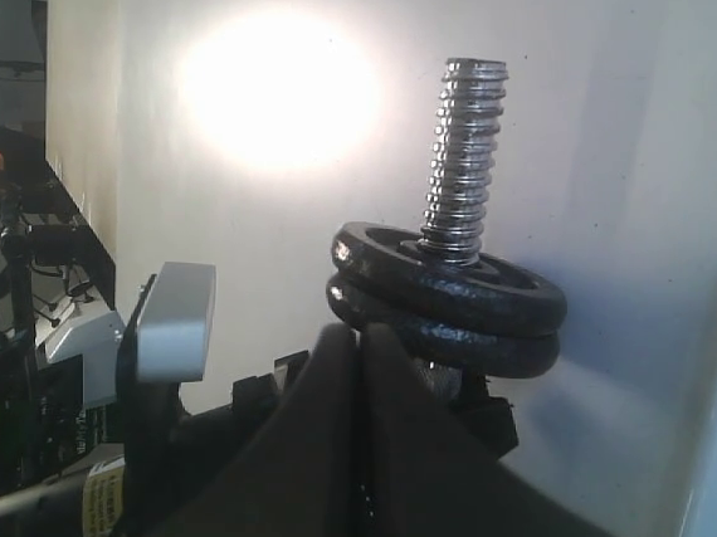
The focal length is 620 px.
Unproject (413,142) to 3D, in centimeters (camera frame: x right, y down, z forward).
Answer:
(2.9, -6.7, 32.8)

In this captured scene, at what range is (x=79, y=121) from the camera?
1.394 m

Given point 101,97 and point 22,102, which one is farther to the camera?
point 22,102

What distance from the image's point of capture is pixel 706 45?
195mm

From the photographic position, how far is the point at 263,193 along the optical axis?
0.508 m

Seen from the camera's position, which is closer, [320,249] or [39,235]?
[320,249]

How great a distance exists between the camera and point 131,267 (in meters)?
1.000

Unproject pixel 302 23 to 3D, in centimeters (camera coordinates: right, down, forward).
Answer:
(-4.0, -17.4, 43.1)

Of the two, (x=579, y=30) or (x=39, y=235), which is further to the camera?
(x=39, y=235)

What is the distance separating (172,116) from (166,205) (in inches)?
4.47

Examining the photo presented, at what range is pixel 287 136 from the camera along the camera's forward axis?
46.2cm

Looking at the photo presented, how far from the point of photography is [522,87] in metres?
0.261

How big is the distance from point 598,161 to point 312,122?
0.237m

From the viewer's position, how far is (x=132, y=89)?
3.002 feet

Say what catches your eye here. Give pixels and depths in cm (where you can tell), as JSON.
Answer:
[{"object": "black plate", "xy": [447, 276]}, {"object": "inner disc", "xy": [479, 342], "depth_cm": 20.2}]

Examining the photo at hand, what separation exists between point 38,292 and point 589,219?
158.9 cm

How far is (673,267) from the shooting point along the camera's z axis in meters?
0.209

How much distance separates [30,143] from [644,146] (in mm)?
2279
